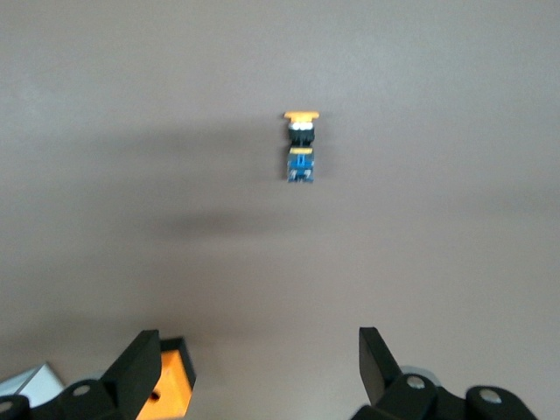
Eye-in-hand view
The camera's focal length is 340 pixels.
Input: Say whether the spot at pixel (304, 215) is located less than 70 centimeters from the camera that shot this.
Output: yes
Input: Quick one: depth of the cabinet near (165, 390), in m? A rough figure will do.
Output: 0.44 meters
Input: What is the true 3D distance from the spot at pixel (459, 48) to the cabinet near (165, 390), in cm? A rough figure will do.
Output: 55 centimeters
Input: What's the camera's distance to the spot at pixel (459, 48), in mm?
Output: 376 millimeters
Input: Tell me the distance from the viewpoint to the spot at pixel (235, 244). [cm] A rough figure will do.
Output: 45 centimeters
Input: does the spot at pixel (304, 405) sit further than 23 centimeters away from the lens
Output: yes
